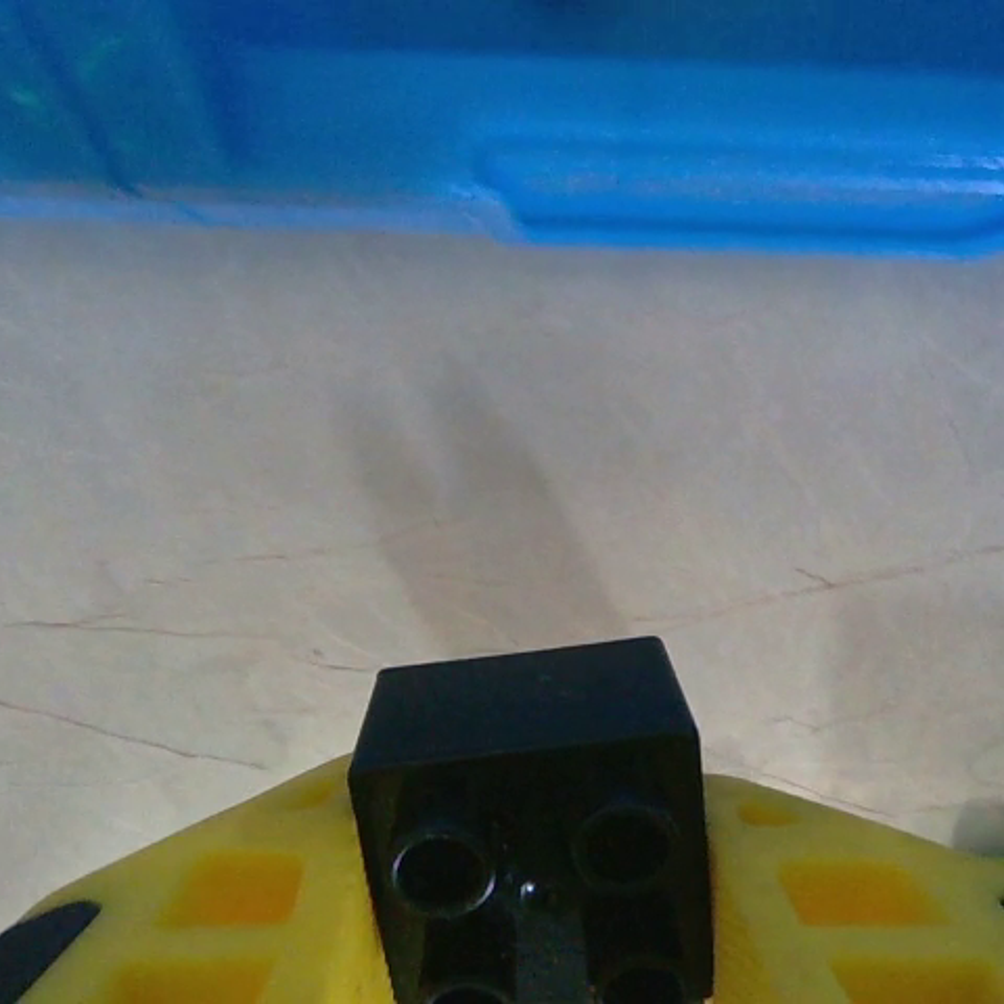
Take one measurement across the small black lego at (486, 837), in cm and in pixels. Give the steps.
Physical size ≈ 3.1 cm
Edges: (363, 849), (706, 817)
Size in the image = sqrt((706 - 363)^2 + (849 - 817)^2) = 344 px
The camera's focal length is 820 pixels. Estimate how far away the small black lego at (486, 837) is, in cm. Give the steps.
Distance from the camera = focal length * physical size / size in the image = 820 * 3.1 / 344 = 7.4 cm
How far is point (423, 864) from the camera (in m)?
0.073
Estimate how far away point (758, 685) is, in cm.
16.0
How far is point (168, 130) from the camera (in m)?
0.084
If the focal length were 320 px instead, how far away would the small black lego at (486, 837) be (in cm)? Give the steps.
Distance from the camera = focal length * physical size / size in the image = 320 * 3.1 / 344 = 2.9 cm
